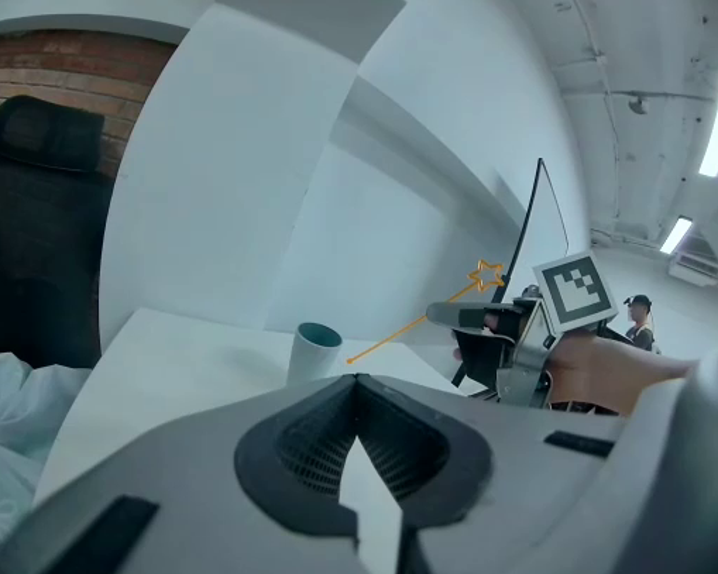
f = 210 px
Q1. How far does the cup at (316, 349) lie from the point of view of this shot?
A1. roughly 12.1 inches

Q2. quick check: the white table at (167, 354) or the point at (164, 274) closer to cam?
A2. the white table at (167, 354)

Q3. Compute the norm of the vector from the cup at (316, 349) to the white table at (167, 354).
A3. roughly 10.2 inches

Q4. Find the distance between the point at (316, 277) and the point at (174, 389).
A4. roughly 21.2 inches

Q5. How far from the camera would you say the point at (316, 277) is?
A5. roughly 28.4 inches

Q6. Measure the straight-line distance from the point at (164, 274) to the point at (405, 92).
A6. roughly 31.3 inches

Q7. Depth ordering question: the point at (405, 92) in front of the point at (174, 389) relative to the camera?
A7. no

Q8. Does the point at (491, 243) fall at a range of less than 20 inches from the camera?
A8. no

